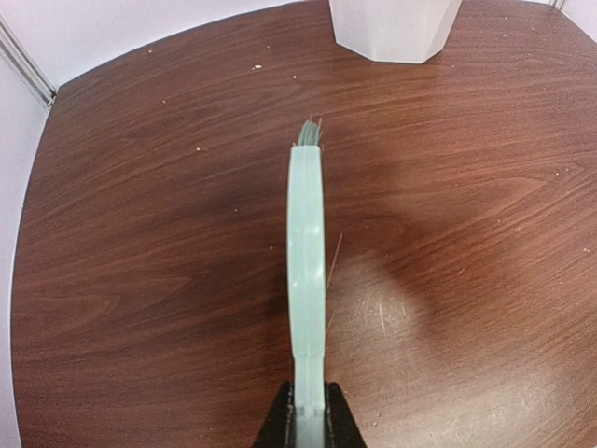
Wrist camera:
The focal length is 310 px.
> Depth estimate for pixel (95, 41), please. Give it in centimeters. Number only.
39.3
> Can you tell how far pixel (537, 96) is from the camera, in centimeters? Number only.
32.0
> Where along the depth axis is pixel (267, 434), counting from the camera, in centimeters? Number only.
6.5
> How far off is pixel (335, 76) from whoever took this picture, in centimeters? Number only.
34.1
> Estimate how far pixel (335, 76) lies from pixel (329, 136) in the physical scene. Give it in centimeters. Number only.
10.0
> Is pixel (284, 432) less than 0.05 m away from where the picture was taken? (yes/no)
no
